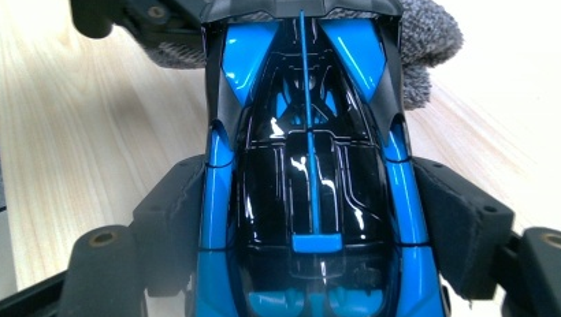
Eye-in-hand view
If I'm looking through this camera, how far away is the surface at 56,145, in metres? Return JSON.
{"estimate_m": 0.221}
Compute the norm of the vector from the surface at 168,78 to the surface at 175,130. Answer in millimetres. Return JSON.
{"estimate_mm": 54}
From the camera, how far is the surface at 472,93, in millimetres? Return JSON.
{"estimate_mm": 209}
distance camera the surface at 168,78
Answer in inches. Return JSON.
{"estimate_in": 9.6}
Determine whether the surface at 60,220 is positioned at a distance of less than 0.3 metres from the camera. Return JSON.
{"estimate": true}
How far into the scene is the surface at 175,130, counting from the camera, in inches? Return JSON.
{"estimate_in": 8.6}
